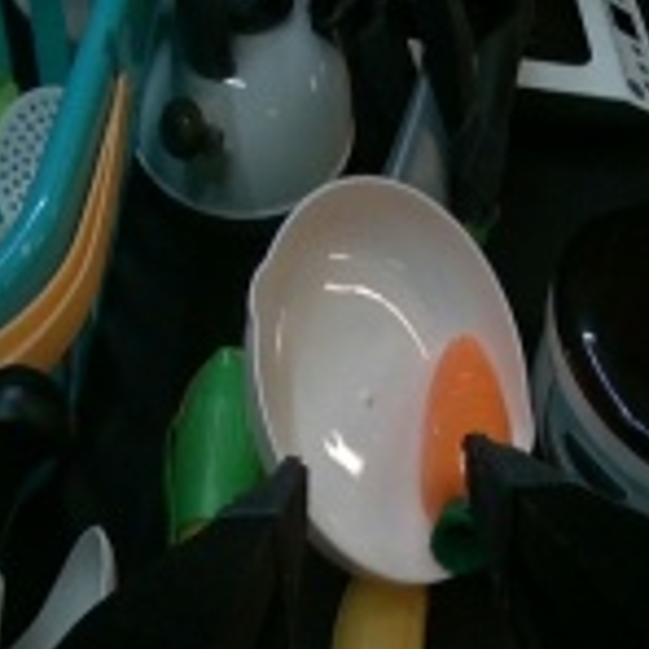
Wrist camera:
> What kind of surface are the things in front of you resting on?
They're resting on a dark, nearly black surface.
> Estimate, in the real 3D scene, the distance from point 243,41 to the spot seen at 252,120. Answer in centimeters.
3cm.
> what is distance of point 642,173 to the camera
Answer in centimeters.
42cm.
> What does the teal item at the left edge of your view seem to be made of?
Shiny plastic
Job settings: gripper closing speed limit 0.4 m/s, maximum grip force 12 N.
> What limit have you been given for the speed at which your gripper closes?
The gripper closing speed limit is 0.4 m/s.
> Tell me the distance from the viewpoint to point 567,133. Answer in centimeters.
43cm.
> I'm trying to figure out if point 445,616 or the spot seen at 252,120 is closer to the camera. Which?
Point 445,616.
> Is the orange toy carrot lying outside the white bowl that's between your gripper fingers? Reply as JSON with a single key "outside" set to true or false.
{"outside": false}
